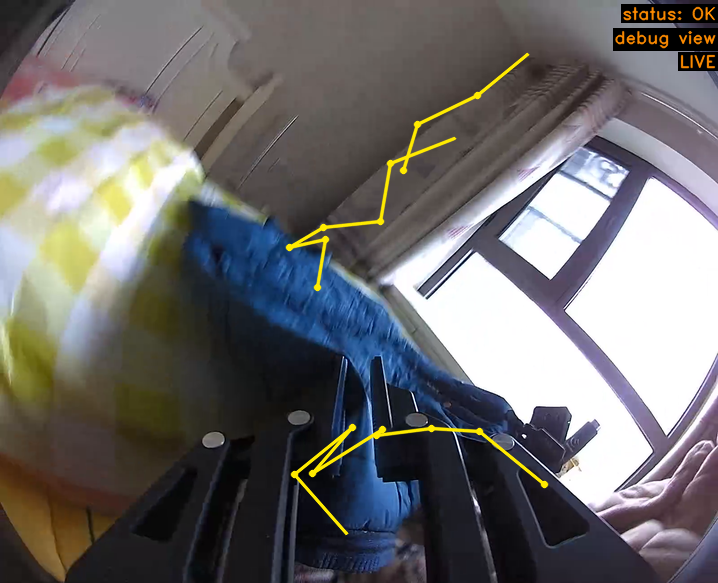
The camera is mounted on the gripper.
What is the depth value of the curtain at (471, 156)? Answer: Estimated at 1078 mm.
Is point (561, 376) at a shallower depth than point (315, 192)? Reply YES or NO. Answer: YES.
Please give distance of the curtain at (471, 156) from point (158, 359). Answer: approx 1323 mm
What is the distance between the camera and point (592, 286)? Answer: Its depth is about 1037 mm.
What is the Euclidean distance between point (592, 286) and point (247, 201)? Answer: It comes to 1829 mm.
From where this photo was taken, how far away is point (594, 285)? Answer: Its depth is about 1027 mm.
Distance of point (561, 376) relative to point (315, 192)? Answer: Close to 1596 mm.
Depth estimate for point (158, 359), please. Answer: About 187 mm.
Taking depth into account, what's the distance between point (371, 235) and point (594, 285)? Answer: About 1184 mm, straight-line.
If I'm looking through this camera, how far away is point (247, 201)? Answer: Looks like 1293 mm.
